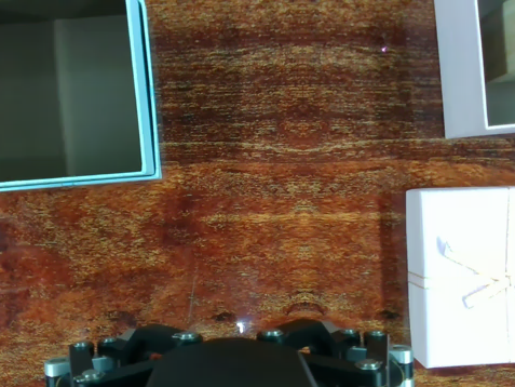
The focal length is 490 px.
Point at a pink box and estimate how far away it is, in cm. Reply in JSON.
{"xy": [491, 234], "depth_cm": 41.5}
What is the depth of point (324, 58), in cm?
44.6
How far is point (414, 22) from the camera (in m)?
0.446
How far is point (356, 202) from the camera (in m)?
0.449
